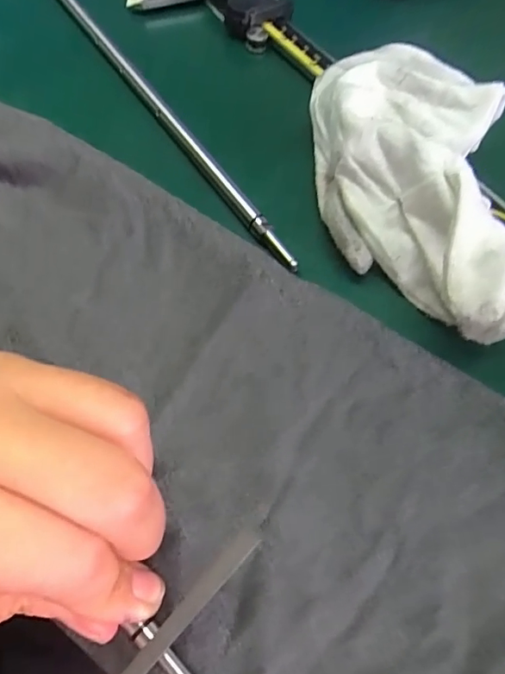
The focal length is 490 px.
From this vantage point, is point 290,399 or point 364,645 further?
point 290,399

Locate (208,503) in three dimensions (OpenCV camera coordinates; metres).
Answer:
(-0.014, 0.051, 0.147)

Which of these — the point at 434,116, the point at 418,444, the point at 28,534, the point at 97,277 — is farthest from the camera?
the point at 434,116

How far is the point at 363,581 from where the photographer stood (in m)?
0.138

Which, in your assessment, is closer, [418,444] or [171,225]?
[418,444]

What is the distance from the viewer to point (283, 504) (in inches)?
5.78

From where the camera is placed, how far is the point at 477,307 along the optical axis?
0.496 ft

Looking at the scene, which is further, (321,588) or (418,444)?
(418,444)

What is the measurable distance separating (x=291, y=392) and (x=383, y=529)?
51 mm

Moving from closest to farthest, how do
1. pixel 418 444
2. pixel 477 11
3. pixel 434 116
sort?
1. pixel 418 444
2. pixel 434 116
3. pixel 477 11

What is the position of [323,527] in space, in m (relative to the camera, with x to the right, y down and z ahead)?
(0.021, 0.057, 0.144)

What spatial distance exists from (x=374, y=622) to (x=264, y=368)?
0.083 meters

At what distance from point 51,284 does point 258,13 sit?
7.41 inches

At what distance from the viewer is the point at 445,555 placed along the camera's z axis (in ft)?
0.468

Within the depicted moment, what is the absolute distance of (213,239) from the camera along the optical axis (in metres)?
0.192

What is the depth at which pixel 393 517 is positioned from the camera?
147 millimetres

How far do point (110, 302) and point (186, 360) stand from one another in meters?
0.038

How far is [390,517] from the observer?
0.483 feet

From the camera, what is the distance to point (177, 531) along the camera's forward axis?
14.2cm

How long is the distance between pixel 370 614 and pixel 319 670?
0.020 metres

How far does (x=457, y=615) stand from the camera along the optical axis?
0.440 ft

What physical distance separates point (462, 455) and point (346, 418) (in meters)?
0.038

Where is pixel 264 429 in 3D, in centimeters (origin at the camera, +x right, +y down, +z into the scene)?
(0.4, 3.0, 15.9)
